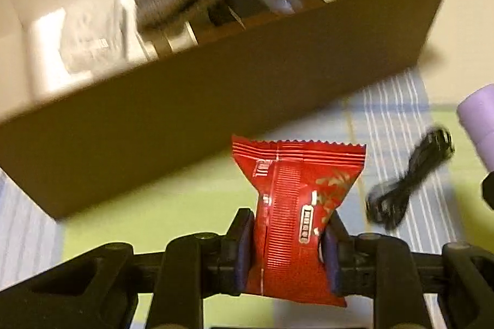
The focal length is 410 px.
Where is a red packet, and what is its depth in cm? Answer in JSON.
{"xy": [301, 181], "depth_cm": 14.0}
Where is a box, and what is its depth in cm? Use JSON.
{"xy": [80, 146], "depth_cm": 21.1}
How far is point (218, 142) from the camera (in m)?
0.288
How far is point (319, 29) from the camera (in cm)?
24.9
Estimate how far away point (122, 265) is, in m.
0.084
